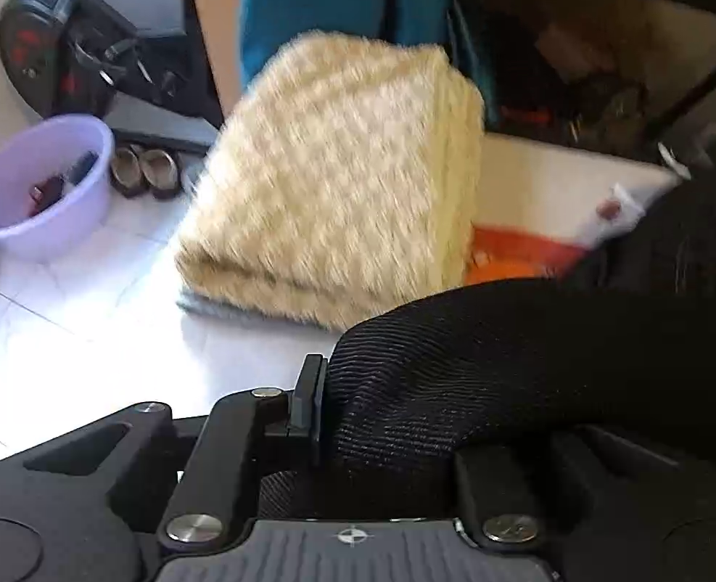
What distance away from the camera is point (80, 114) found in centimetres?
132.7

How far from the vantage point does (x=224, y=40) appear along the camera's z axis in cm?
77.7

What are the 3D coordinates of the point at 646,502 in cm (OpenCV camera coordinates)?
(4.0, 3.0, 6.4)

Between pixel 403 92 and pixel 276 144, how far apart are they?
144 millimetres

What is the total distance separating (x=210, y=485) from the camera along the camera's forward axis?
0.073 meters

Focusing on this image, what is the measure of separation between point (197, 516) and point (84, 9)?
137.5 cm

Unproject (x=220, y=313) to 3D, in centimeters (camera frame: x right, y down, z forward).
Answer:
(-12.4, 2.1, 47.9)

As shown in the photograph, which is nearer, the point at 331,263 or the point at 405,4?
the point at 331,263

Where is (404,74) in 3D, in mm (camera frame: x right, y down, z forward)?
(48, -221, 523)

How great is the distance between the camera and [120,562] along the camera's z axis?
5.4 cm

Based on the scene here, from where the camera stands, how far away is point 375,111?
497 mm

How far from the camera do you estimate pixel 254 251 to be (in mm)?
410

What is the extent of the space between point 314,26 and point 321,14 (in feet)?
0.052

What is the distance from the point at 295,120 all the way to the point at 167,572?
1.557 feet

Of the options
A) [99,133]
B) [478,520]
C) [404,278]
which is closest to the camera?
[478,520]

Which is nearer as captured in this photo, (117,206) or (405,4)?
(405,4)

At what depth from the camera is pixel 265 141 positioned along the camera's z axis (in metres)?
0.462

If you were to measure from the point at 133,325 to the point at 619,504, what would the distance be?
1.574 ft

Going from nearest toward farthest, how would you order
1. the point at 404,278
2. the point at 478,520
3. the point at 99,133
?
1. the point at 478,520
2. the point at 404,278
3. the point at 99,133

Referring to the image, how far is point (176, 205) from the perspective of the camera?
1300 mm

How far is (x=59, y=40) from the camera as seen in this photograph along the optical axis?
3.737 feet

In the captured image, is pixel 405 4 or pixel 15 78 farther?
pixel 15 78

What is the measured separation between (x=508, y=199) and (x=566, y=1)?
54.0 centimetres
